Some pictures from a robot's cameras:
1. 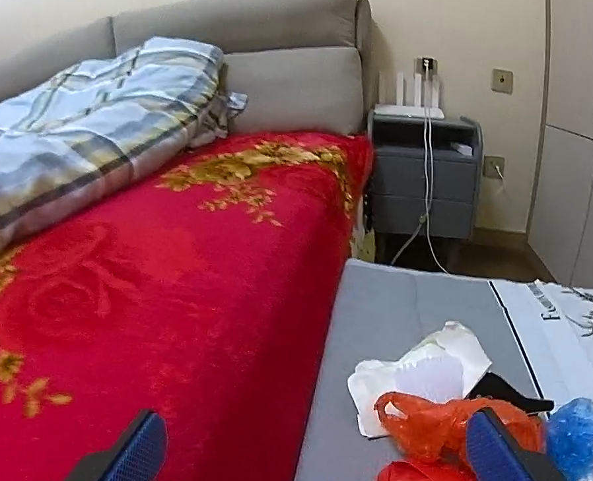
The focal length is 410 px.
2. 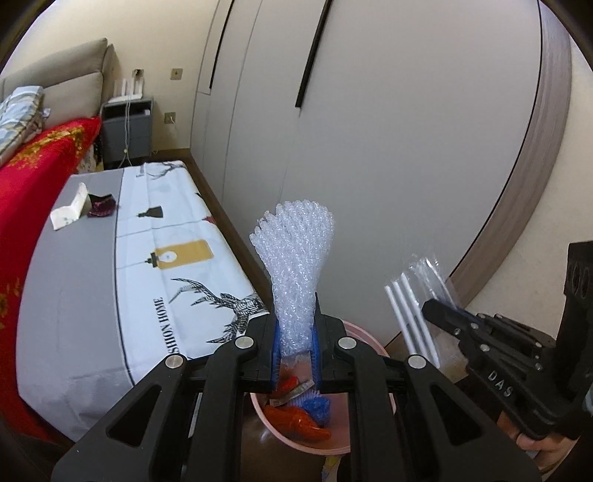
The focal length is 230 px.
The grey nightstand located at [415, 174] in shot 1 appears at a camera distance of 115.4 centimetres.
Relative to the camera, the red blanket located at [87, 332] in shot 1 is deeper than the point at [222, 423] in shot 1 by 3.8 centimetres.
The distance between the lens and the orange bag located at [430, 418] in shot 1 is 27.0 centimetres.
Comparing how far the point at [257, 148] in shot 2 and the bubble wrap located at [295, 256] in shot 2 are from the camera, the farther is the point at [257, 148] in shot 2.
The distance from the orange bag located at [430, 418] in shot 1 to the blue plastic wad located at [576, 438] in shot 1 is 13.2 centimetres.
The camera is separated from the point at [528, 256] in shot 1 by 141.6 centimetres.
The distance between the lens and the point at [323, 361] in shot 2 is 7.2 centimetres.
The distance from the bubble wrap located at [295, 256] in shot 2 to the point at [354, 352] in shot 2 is 6.9 centimetres.
